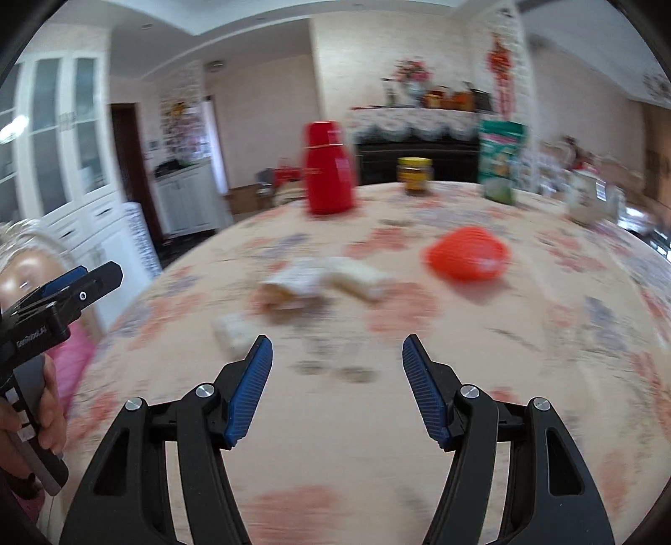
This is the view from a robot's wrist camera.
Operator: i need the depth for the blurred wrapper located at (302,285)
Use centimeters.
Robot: 28.2 centimeters.
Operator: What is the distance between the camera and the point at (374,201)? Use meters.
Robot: 0.689 meters.
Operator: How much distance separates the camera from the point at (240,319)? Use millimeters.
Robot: 277 millimeters.
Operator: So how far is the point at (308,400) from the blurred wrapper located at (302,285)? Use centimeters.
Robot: 12.6 centimeters.
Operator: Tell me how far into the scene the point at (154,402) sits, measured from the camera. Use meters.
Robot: 0.191 meters.
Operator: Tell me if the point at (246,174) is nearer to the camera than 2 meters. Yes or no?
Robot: No.
